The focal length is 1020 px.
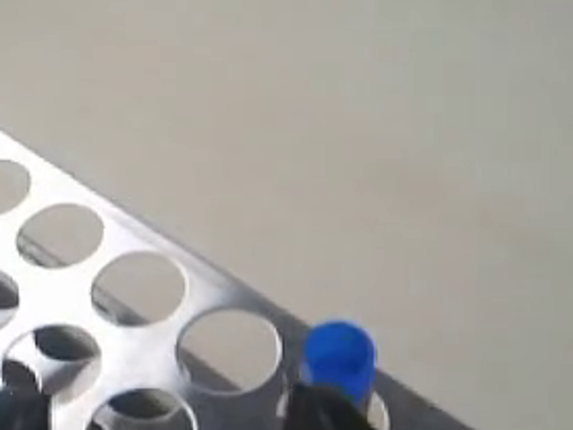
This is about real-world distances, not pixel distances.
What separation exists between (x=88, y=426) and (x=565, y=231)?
0.215 metres

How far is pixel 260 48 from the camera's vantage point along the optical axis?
440 mm

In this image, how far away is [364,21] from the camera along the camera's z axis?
45.8 centimetres

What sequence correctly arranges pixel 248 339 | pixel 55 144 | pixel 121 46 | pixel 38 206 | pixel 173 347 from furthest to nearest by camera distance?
pixel 121 46, pixel 55 144, pixel 248 339, pixel 38 206, pixel 173 347

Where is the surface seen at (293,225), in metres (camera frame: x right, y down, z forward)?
(0.002, 0.004, 0.361)

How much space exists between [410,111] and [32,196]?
205 mm

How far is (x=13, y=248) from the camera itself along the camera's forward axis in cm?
22.9

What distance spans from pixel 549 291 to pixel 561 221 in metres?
0.035

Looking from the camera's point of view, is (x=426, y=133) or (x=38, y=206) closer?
(x=38, y=206)

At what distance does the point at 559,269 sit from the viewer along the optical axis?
0.350 m

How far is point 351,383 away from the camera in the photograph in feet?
0.542

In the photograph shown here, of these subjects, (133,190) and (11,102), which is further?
(11,102)

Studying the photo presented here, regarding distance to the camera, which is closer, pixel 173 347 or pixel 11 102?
pixel 173 347

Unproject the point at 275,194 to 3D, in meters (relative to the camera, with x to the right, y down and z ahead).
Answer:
(-0.004, -0.008, 0.372)

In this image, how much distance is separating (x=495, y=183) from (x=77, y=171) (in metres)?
0.153

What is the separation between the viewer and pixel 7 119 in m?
0.400

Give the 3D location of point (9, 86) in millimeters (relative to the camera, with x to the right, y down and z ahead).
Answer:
(-115, -54, 416)

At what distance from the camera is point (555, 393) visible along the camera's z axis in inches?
12.28

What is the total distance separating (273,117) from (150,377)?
0.214m

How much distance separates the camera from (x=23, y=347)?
213mm

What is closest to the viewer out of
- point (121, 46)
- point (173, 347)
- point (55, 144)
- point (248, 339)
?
point (173, 347)

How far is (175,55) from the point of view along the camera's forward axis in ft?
1.432

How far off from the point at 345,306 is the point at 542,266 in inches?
2.67
